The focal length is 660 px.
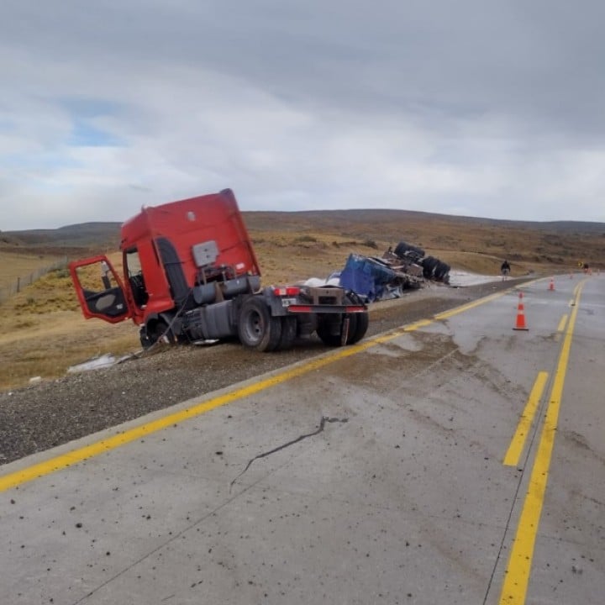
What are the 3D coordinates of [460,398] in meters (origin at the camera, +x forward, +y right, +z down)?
(7.74, 1.87, 1.13)

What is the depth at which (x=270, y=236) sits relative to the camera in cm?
6712

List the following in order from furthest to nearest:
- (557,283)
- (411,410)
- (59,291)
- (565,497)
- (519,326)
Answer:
(557,283) → (59,291) → (519,326) → (411,410) → (565,497)

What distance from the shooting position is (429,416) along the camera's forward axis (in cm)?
685

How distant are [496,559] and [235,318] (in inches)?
309

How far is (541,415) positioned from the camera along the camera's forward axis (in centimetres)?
710

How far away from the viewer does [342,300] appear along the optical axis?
36.5 feet

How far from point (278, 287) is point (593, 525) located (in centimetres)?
669

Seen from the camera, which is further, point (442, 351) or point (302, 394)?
point (442, 351)

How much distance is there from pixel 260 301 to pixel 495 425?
16.2 feet

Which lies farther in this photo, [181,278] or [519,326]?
[519,326]

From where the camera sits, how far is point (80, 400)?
7.29 m

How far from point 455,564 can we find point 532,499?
1.24m

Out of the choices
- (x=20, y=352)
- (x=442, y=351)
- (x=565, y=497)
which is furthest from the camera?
(x=20, y=352)

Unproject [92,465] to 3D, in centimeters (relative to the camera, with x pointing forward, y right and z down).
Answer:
(509, -163, 126)

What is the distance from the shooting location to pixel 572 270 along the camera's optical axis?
7212cm

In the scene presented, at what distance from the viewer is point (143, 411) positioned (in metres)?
6.79

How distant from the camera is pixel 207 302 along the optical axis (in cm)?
1249

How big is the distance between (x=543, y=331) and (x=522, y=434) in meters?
8.88

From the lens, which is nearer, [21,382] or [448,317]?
[21,382]

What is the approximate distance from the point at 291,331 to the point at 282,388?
2889 mm

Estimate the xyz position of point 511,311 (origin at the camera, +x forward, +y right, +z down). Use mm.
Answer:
(19094, 6068, 256)

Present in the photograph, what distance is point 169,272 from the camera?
12.4 m
